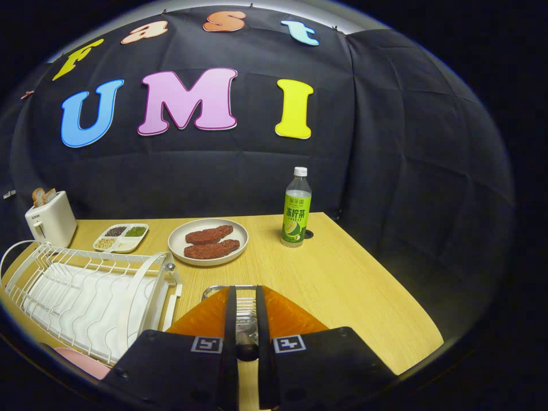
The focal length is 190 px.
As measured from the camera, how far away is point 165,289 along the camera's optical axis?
0.821ft

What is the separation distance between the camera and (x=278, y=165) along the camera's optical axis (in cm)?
67.4

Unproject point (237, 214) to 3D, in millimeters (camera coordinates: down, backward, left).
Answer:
(37, -685, 136)

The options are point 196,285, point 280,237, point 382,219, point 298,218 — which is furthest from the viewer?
point 382,219

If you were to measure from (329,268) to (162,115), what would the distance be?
699 mm

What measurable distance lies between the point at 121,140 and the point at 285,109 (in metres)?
0.598

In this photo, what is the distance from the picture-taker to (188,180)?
0.582m

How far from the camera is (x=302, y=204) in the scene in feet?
1.302

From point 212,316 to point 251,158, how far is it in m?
0.607

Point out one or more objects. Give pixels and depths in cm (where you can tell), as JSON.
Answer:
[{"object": "toaster", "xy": [50, 220]}, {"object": "spoon", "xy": [246, 332]}, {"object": "white dish rack", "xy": [89, 297]}, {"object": "wooden table", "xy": [346, 285], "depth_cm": 30.9}, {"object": "green drink bottle", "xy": [297, 210], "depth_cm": 40.2}, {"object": "metal wire basket", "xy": [216, 290]}]

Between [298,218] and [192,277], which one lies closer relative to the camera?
[192,277]

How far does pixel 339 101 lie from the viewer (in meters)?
0.661

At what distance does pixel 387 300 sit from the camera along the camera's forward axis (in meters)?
0.258

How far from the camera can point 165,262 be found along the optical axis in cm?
23.8

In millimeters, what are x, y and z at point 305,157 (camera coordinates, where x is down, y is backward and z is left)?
(-213, -700, -124)

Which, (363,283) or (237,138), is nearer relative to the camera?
(363,283)

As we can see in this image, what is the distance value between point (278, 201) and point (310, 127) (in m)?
0.359

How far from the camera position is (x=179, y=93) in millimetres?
462
